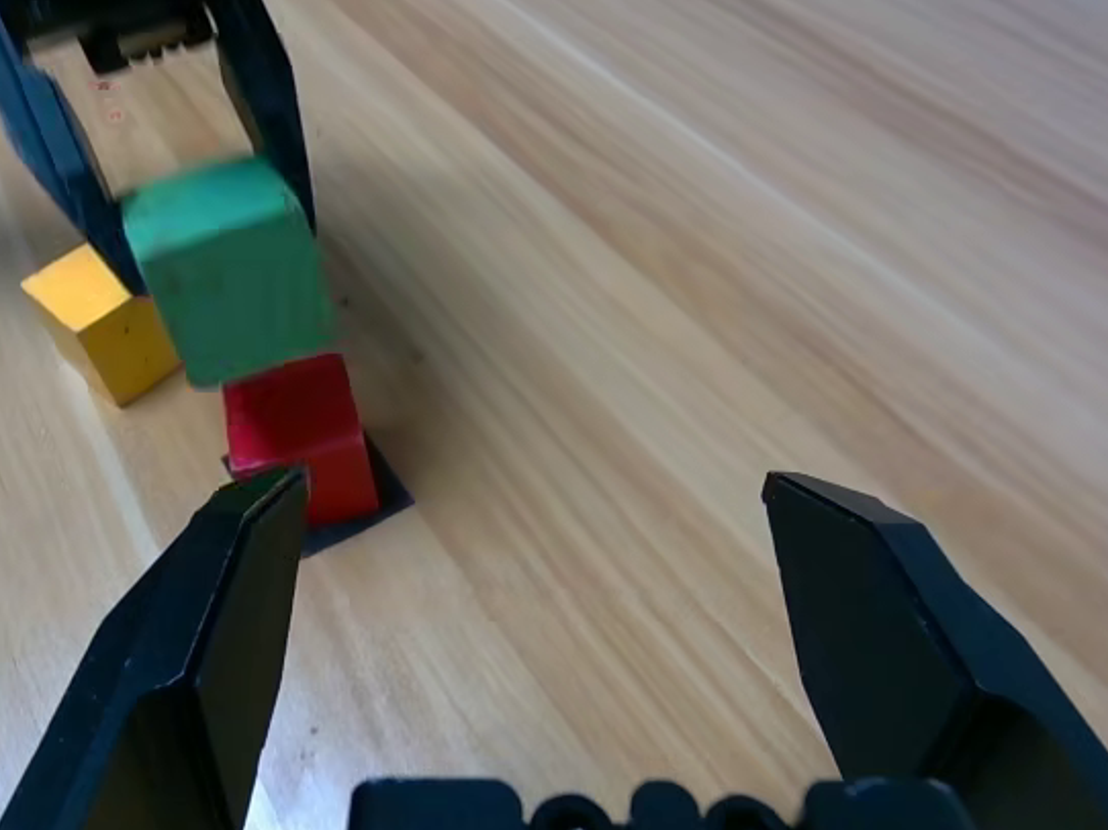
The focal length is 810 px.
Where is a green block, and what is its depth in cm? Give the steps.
Pixel: (223, 248)
Endpoints: (198, 170), (264, 368)
Size in pixels = sqrt((264 - 198)**2 + (368 - 170)**2) = 209 px
Actual size ~ 5.4 cm
Depth = focal length * actual size / size in pixels = 810 * 5.4 / 209 = 20.9 cm
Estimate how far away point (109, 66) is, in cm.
23.7
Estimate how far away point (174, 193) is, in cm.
20.4
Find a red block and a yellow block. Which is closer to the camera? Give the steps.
Red block: pixel (291, 416), depth ~ 24.5 cm
Yellow block: pixel (109, 334), depth ~ 28.4 cm
Comparison: 24.5 < 28.4
Closer to the camera: red block
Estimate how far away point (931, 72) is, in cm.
42.2
